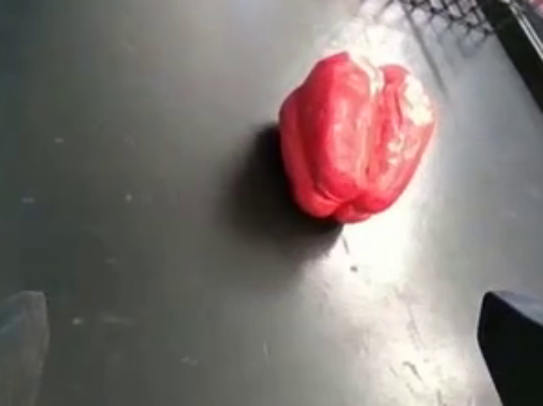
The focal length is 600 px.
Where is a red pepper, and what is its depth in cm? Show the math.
Pixel: (359, 130)
Edge pixels: (333, 220), (371, 62)
Span in the image = √((371 - 333)² + (220 - 62)²) = 163 px
Real span ≈ 7.6 cm
Distance = focal length × real span / span in the image = 600 × 7.6 / 163 = 28.0 cm
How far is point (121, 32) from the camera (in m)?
0.293
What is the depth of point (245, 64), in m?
0.331
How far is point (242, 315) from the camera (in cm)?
24.7
